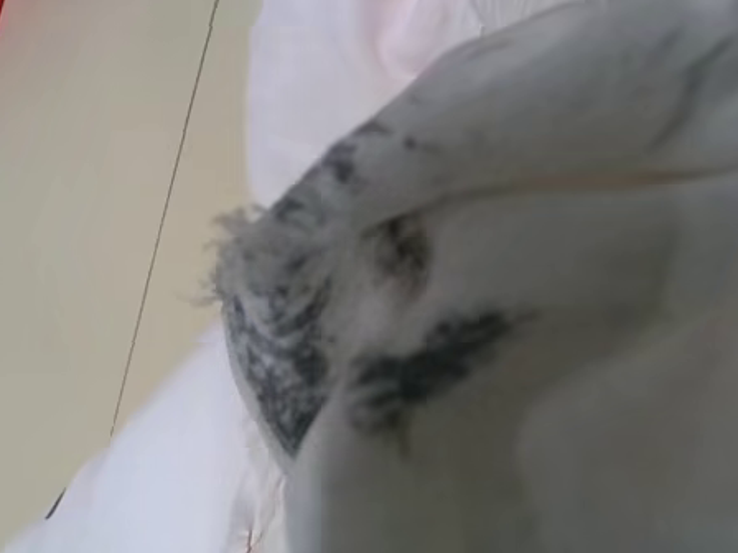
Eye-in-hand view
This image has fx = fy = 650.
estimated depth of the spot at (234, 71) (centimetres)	31
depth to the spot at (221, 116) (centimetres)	30
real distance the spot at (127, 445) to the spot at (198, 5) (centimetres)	22
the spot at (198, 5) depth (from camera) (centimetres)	35
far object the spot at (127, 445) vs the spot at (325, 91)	spot at (325, 91)
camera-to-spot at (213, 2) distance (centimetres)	34
